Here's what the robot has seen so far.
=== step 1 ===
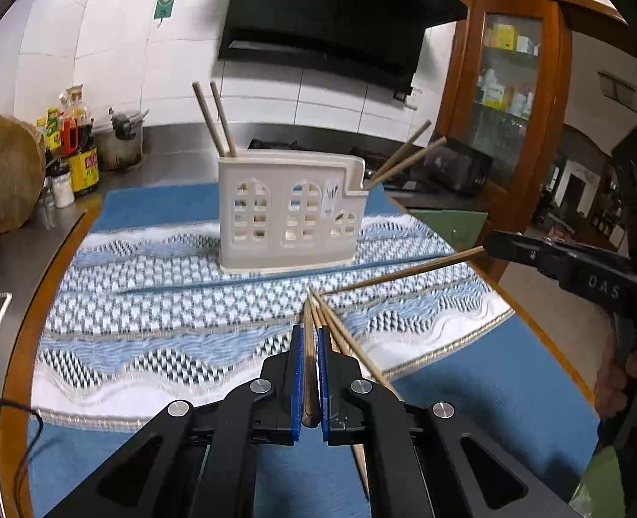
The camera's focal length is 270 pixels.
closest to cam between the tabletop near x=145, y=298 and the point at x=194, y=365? the point at x=194, y=365
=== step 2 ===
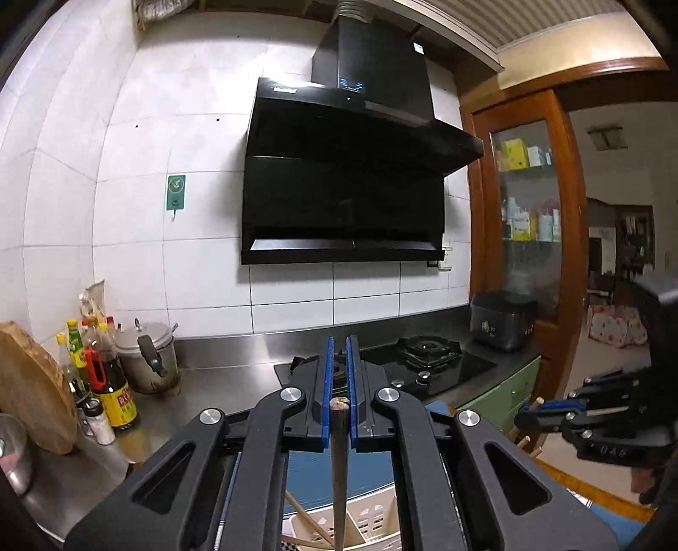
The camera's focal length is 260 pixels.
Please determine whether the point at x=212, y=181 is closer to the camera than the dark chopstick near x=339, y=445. nope
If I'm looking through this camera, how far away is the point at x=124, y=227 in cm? 69.6 centimetres
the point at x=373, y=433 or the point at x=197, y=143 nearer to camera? the point at x=373, y=433
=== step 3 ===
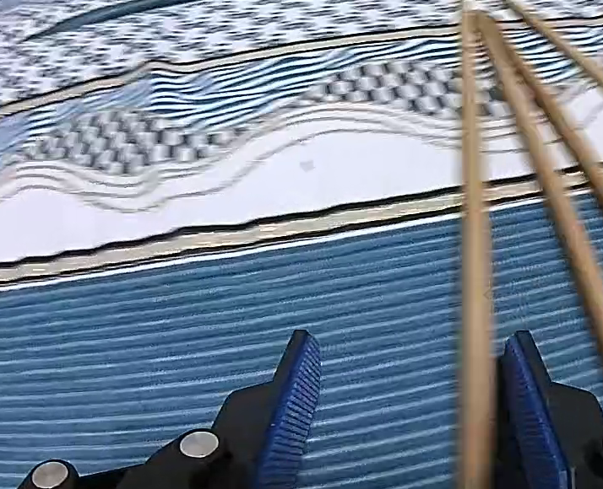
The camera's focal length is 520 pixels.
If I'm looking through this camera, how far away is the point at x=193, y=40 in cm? 23.3 centimetres
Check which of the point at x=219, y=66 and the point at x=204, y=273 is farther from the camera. the point at x=219, y=66
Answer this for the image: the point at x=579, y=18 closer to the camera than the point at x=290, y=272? nope
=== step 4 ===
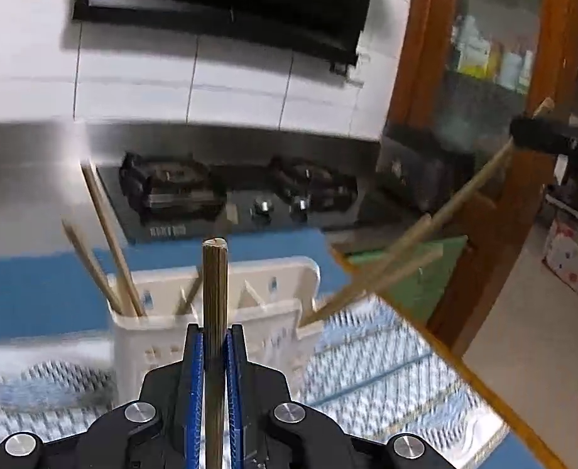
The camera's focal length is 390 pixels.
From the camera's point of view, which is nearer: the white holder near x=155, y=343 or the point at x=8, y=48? the white holder near x=155, y=343
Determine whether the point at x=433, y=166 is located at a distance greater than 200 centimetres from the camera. nope
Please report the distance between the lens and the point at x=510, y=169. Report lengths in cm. 115.8 centimetres
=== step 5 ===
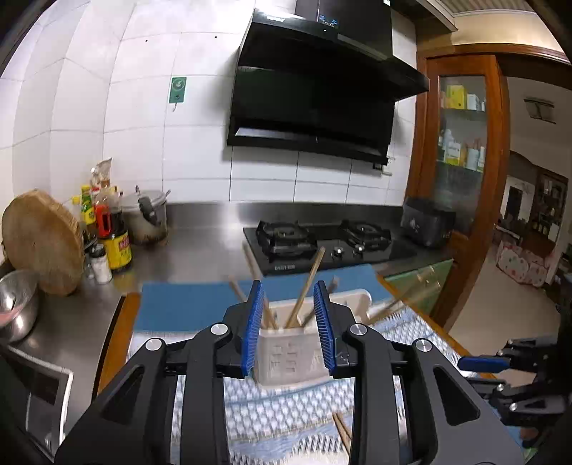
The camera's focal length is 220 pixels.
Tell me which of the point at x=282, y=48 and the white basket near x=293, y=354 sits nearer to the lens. the white basket near x=293, y=354
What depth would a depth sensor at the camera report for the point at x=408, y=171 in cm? 134.8 centimetres
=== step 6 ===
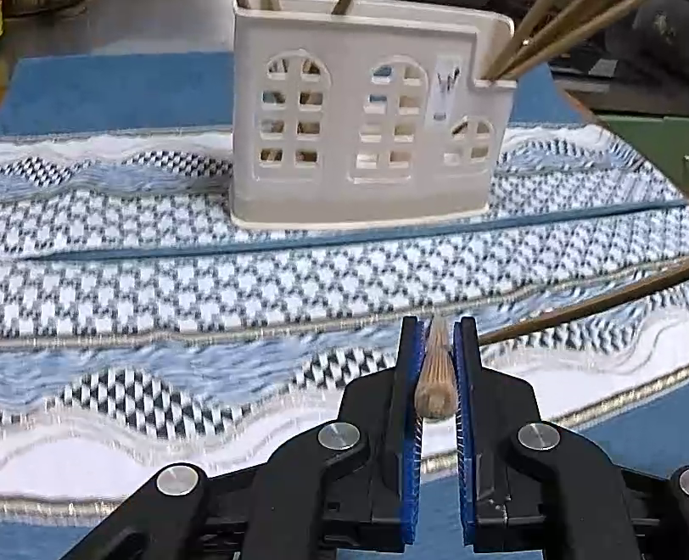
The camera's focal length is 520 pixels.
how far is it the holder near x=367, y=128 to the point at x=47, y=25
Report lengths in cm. 70.1 centimetres
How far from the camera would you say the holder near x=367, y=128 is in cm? 31.6 centimetres
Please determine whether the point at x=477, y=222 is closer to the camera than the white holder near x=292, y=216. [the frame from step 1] nope
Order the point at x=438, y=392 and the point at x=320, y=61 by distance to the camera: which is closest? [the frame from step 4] the point at x=438, y=392
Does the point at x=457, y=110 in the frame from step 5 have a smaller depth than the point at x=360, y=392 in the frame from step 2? nope
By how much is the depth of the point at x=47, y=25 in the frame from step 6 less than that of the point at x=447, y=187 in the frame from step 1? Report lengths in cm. 39.1 centimetres
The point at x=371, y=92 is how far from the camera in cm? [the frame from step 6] 29.6 centimetres
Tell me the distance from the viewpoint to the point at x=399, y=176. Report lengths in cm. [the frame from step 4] 120.1 centimetres
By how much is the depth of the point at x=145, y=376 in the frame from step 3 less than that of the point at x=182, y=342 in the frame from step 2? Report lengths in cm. 67.0 centimetres
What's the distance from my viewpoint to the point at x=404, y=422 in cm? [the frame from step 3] 12.1 centimetres
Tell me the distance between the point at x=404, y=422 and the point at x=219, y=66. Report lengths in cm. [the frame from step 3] 16.6 centimetres
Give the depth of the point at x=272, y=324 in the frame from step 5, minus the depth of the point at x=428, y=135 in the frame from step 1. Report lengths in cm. -104.4 centimetres
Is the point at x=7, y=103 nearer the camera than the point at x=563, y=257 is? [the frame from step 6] nope
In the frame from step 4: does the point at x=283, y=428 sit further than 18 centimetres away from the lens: nope
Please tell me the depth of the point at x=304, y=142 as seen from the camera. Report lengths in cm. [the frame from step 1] 109.9 centimetres
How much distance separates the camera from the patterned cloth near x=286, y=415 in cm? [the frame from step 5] 25.3 centimetres
